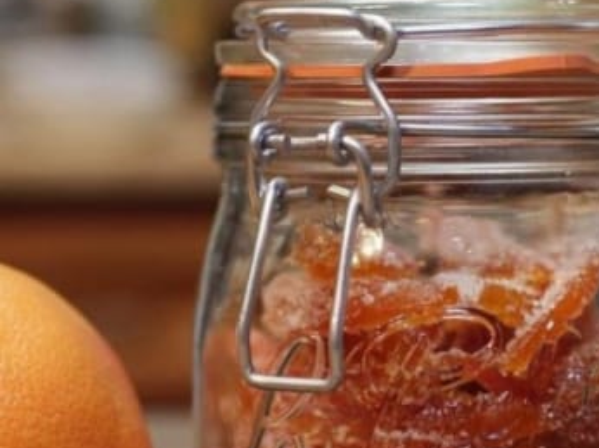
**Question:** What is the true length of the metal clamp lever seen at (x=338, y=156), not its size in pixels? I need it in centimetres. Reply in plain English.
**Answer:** Looks like 8.2 cm.

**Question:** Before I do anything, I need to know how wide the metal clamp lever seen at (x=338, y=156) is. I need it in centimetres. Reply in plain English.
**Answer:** Around 3.0 cm, I'd say.

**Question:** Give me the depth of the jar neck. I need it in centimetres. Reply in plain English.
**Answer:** Approximately 53.9 cm.

